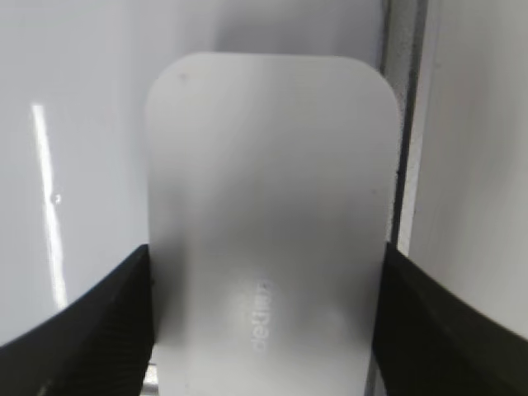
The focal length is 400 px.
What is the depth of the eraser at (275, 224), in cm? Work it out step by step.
Real span ≈ 5.9 cm
Opposite edges: (150, 224), (386, 224)
Span in the image = 386 - 150 = 236 px
Distance from the camera = focal length · real span / span in the image = 400 · 5.9 / 236 = 10.0 cm
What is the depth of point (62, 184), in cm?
17.5
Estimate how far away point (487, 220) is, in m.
0.165
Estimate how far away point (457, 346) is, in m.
0.070
